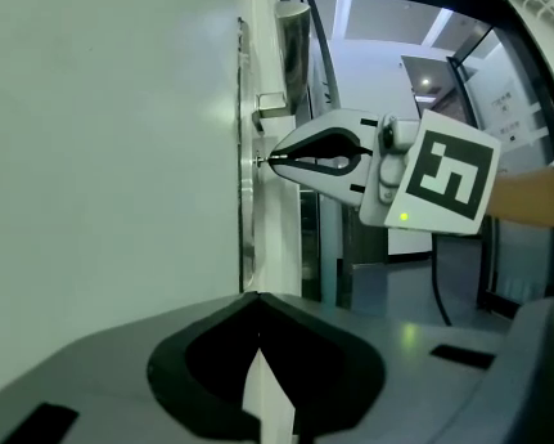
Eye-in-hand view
depth to the point at (264, 183) (millimetres): 255
depth of the point at (203, 89) (millimetres): 105
the point at (167, 148) camera depth (millimetres): 78
the point at (243, 254)/the point at (193, 84) closer to camera: point at (193, 84)
the point at (345, 85) distance from lens (millimetres): 2878
line length the point at (264, 183) to the point at (345, 85) (millimetres): 3736
